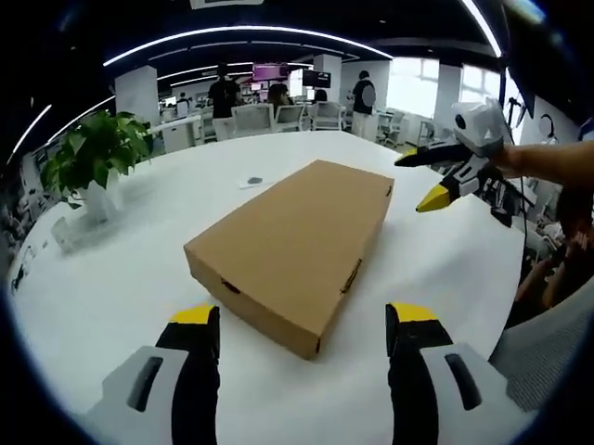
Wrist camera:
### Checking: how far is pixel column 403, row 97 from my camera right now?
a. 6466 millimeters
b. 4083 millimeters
b

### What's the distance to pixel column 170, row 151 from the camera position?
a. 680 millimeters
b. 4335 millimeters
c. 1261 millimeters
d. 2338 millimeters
d

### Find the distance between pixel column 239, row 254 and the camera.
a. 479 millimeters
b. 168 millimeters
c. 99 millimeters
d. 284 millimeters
b

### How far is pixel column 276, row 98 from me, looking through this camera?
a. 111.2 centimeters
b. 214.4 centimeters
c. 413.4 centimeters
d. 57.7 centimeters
b

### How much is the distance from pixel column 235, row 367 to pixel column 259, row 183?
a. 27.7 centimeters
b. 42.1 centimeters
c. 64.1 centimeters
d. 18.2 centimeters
b

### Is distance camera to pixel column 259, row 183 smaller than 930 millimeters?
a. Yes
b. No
a

